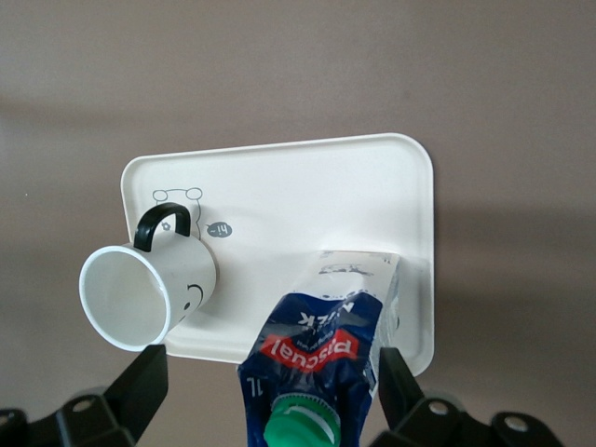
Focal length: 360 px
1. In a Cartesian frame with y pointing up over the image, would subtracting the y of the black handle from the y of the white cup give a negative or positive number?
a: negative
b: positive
a
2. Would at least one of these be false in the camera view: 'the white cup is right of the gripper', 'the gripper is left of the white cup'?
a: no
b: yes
b
